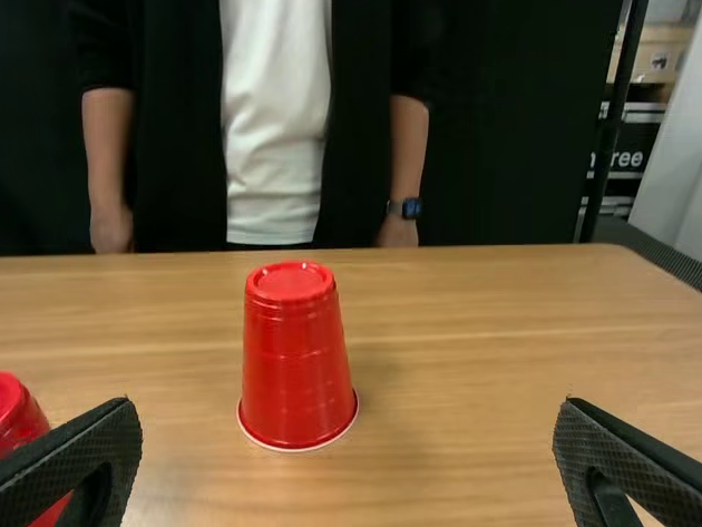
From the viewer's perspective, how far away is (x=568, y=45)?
78.6cm

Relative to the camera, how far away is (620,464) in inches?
2.86

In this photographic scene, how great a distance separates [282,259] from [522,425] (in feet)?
1.243

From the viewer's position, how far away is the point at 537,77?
801 millimetres

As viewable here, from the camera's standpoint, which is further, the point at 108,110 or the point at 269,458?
the point at 108,110

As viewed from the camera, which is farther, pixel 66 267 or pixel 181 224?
pixel 181 224

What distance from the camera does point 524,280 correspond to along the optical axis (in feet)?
1.796

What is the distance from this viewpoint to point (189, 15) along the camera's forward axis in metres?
0.549

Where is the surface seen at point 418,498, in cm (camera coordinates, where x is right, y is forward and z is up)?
(4.3, 27.3, -15.0)

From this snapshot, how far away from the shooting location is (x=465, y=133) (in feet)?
2.716

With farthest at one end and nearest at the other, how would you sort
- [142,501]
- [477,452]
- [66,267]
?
[66,267] → [477,452] → [142,501]

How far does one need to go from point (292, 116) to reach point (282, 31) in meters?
0.107

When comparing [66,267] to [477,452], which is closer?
[477,452]

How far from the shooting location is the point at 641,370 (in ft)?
1.271

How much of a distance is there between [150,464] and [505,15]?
0.845 m

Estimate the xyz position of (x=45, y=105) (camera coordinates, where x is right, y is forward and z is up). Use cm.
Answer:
(-47.1, 65.2, 24.4)

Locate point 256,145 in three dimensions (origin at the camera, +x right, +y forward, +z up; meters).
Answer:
(-0.135, 0.618, 0.169)

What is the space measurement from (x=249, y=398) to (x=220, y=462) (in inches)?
1.84

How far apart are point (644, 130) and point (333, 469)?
7.726 feet

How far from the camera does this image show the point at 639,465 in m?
0.068

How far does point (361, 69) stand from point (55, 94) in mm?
469

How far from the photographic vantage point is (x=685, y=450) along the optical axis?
0.308 m

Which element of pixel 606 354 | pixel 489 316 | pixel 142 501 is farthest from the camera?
pixel 489 316
